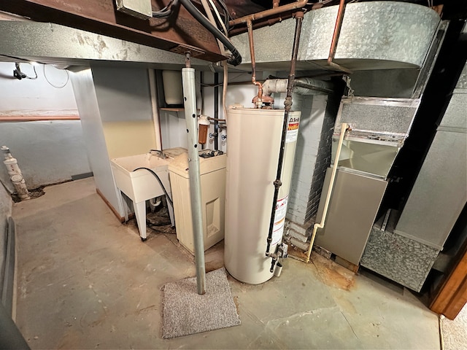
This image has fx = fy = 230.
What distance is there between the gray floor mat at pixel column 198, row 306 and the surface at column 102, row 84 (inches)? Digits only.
75.8
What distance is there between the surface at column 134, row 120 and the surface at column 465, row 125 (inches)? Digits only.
97.1
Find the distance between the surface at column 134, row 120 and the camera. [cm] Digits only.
226.1
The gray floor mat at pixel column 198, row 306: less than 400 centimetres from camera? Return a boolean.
True
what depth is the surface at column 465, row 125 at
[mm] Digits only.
1251
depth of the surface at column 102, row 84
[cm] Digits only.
196.1
